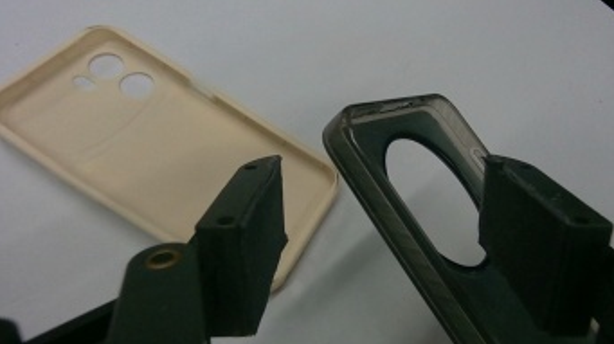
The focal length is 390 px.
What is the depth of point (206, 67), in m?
0.237
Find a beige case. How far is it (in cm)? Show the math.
Position in the image: (143, 137)
Edges: (119, 213), (199, 88)
Apparent span = √((199 - 119)² + (213 - 88)²) = 148 px
Actual span ≈ 8.2 cm
Depth = focal length · actual span / apparent span = 390 · 8.2 / 148 = 21.6 cm
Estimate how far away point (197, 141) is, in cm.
21.2
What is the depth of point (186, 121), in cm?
21.6
